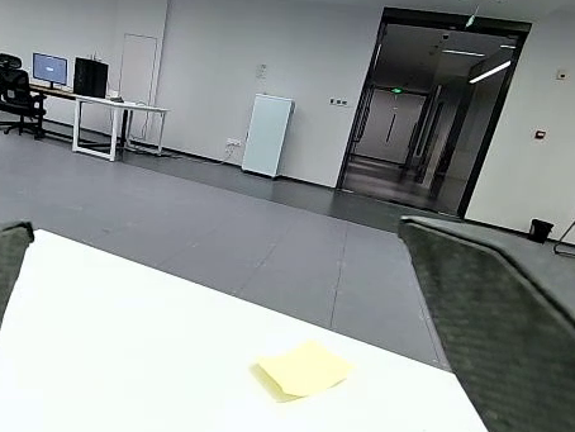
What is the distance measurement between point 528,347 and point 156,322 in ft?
1.36

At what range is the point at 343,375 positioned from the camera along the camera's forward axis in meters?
0.41

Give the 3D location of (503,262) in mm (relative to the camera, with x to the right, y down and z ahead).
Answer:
(36, 8, 71)

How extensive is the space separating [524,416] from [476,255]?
1.08 inches

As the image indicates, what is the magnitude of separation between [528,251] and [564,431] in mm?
28

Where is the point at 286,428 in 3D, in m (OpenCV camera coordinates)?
(-0.001, 0.180, 0.325)

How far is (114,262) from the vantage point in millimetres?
528

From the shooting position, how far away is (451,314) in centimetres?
8.3

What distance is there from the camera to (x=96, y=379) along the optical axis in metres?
0.32

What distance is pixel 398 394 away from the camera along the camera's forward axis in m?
0.41

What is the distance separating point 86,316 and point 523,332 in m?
0.43

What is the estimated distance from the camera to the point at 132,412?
0.30 m

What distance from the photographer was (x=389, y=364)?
18.49 inches

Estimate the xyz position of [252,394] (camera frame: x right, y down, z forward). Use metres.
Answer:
(-0.033, 0.165, 0.352)

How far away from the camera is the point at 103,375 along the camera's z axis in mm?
328

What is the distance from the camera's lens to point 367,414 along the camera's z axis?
0.37m

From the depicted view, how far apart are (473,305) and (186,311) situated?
1.396 ft

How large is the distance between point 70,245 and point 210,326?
0.27 metres
